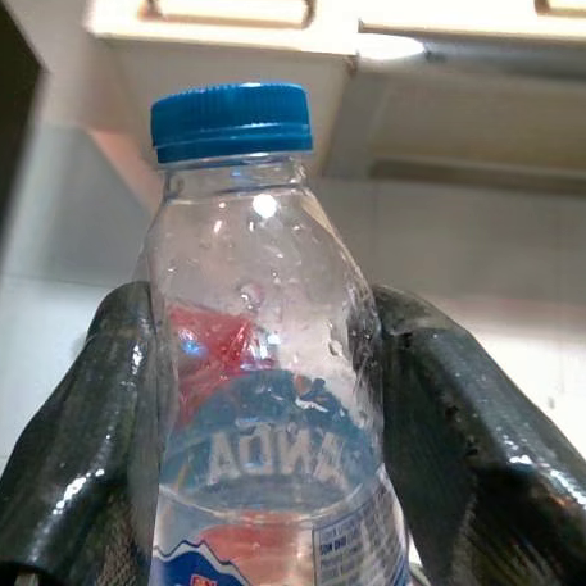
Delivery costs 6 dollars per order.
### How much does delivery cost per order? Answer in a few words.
6 dollars

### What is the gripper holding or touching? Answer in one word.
Bottle

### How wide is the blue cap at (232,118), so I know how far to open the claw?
Around 1.1cm, I'd say.

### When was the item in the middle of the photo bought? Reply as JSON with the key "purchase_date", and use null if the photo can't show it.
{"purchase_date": null}

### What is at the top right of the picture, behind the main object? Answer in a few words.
A pale, blurry cabinet or shelf

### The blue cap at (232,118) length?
2.7cm or so.

